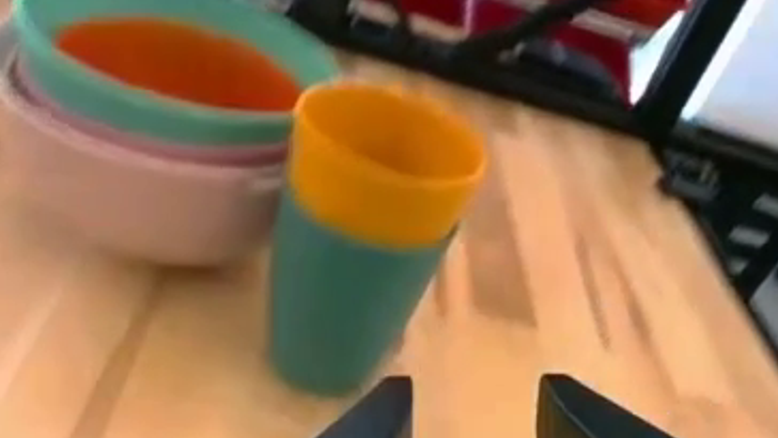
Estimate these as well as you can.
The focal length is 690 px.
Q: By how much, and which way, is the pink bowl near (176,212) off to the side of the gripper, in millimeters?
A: Left: 111 mm
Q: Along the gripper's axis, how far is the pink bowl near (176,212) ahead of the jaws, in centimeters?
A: 20.7 cm
